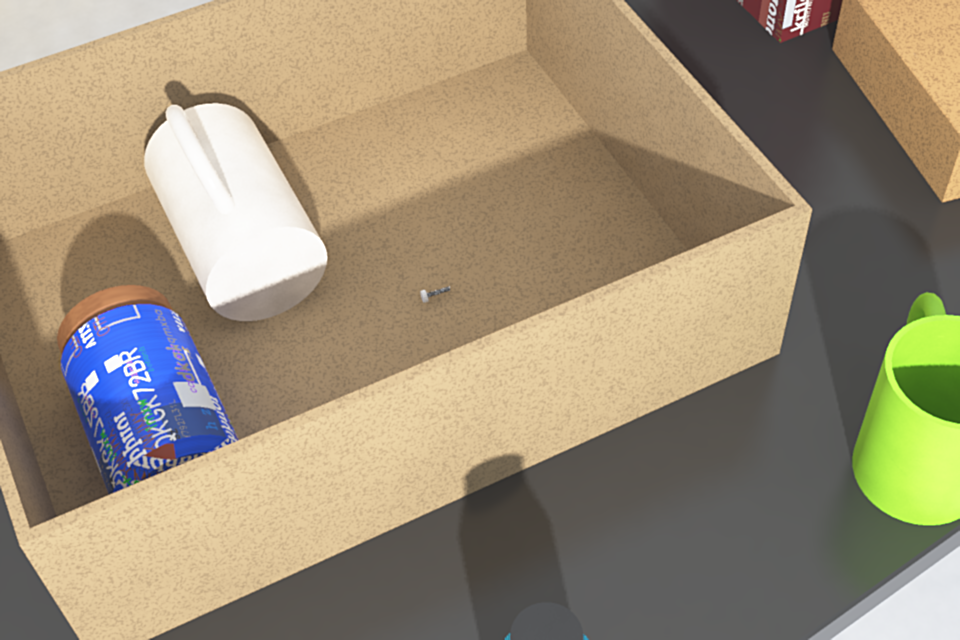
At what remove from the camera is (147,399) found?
26.33 inches

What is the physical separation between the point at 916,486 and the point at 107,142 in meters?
0.50

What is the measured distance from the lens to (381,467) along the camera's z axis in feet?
2.14

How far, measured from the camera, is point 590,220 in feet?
2.70

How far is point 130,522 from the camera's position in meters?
0.59

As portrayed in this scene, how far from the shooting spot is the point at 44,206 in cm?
82.7

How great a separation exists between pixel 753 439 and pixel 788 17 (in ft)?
1.07

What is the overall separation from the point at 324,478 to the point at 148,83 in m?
0.29

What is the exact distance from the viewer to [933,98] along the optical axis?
804mm

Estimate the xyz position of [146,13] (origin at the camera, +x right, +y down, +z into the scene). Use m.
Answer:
(-0.543, -0.499, 2.196)

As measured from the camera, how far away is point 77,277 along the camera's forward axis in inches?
31.95

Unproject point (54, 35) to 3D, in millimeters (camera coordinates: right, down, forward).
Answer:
(-685, -458, 2171)

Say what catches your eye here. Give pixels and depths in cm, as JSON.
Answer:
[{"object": "jar", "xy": [139, 385], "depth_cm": 67.4}]

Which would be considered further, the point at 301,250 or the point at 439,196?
the point at 439,196

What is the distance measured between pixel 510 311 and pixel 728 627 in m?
0.22

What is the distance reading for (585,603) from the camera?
2.200 ft

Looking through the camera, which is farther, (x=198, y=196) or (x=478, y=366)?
(x=198, y=196)

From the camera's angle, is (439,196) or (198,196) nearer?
(198,196)
